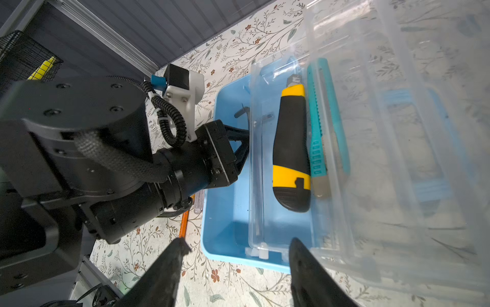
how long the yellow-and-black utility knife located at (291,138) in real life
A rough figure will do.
0.16 m.

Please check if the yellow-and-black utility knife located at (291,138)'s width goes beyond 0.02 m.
Yes.

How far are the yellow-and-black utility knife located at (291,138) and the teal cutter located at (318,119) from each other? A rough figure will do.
0.03 m.

